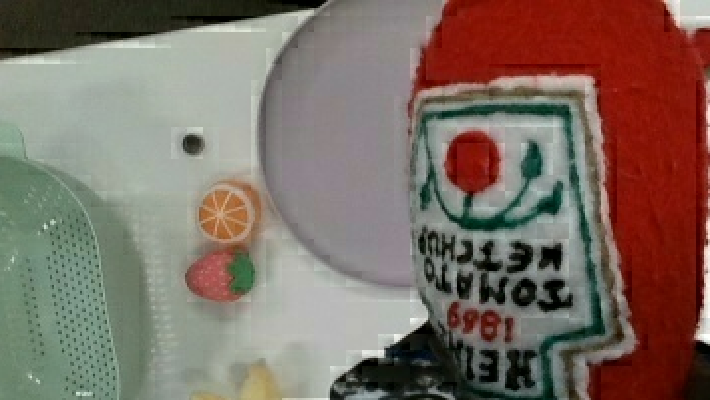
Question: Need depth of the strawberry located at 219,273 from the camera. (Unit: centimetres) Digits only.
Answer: 46.0

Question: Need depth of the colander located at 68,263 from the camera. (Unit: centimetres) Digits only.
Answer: 49.2

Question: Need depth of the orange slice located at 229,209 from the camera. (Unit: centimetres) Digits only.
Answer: 47.2

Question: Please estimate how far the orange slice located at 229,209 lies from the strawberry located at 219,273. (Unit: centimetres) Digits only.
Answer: 5.0

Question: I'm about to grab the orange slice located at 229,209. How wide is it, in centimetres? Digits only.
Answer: 4.4

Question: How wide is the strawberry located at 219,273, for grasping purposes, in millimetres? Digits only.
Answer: 47

